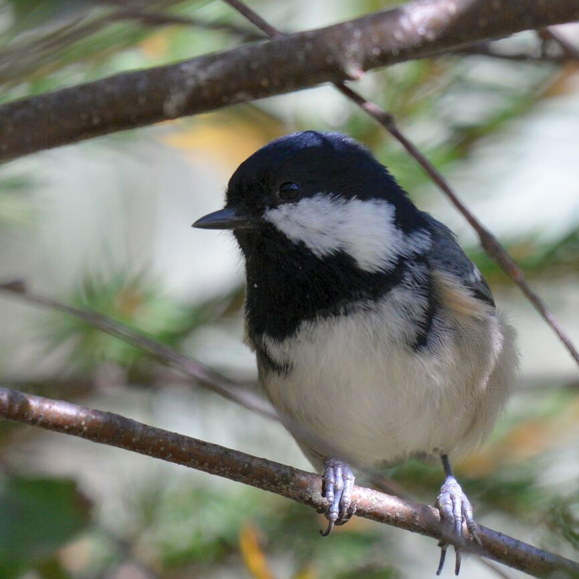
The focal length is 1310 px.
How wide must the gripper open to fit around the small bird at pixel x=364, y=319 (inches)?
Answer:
1.8 in
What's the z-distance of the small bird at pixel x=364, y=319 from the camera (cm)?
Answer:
24.5 cm
